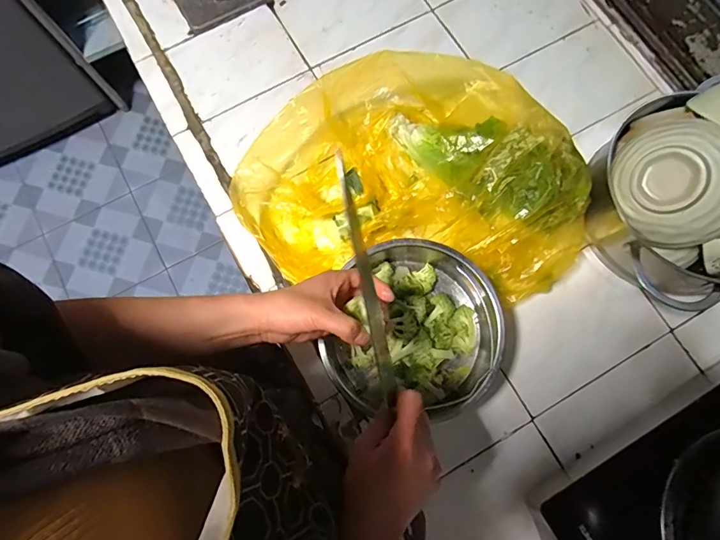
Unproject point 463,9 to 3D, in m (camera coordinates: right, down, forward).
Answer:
(0.168, -0.422, 0.705)

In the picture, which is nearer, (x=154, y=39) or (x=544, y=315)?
(x=544, y=315)

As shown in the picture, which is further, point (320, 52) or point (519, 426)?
point (320, 52)

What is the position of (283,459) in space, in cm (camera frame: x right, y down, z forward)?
(-5.1, 12.6, 28.9)

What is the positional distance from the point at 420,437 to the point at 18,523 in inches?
10.52

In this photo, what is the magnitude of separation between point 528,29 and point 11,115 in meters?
1.357

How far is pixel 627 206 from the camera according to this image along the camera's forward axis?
51.0 centimetres

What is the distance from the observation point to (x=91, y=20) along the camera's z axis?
3.852ft

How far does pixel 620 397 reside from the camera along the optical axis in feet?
1.798

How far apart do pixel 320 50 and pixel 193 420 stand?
0.620 m

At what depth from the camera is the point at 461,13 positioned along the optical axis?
70.2 cm

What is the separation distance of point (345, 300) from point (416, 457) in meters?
0.157

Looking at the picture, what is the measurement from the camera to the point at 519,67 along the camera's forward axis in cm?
67.2

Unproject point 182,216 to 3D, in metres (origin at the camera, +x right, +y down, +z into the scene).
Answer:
(-0.557, -0.168, 1.369)

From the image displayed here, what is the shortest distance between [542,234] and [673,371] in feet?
0.813

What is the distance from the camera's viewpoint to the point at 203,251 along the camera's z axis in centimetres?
134.6

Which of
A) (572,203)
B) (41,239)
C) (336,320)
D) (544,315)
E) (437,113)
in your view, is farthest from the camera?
(41,239)

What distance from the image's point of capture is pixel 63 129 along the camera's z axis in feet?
4.523

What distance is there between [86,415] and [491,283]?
447mm

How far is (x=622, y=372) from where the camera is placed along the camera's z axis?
0.557 metres

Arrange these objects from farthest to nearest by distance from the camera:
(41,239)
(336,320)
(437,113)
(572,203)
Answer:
(41,239)
(437,113)
(572,203)
(336,320)

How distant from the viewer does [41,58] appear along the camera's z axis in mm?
1155
